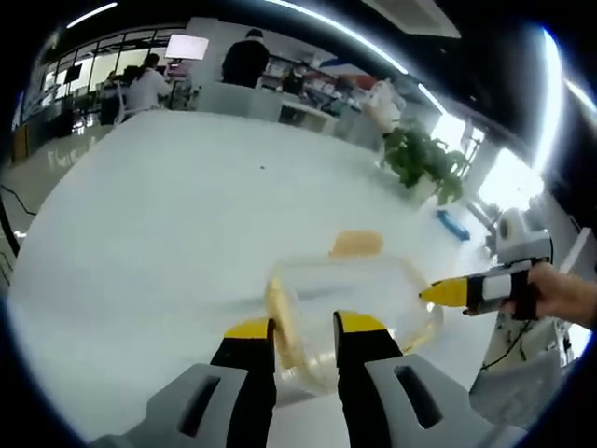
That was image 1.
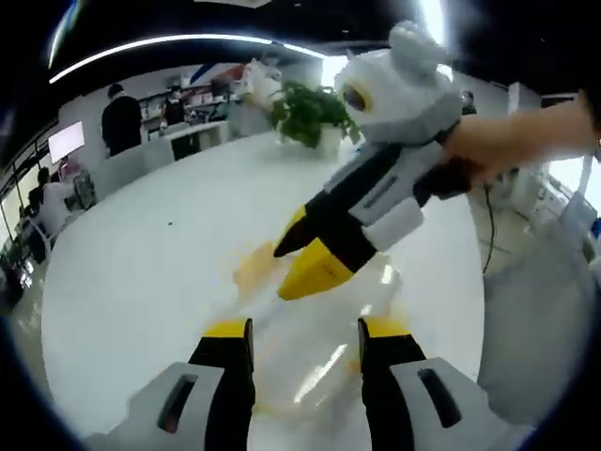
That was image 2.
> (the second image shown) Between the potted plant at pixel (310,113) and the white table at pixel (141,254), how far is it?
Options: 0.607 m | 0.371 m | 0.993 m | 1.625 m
0.607 m
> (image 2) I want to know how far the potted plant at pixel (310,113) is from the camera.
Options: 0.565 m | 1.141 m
0.565 m
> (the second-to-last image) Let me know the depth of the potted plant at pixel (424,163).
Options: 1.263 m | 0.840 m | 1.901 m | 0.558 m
0.558 m
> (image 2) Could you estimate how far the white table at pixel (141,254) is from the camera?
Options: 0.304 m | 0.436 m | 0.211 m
0.304 m
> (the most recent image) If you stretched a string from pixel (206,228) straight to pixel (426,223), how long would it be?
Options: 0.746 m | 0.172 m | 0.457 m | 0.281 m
0.457 m
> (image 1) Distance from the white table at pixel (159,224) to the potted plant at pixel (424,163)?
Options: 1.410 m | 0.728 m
0.728 m
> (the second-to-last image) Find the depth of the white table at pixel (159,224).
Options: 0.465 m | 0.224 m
0.224 m
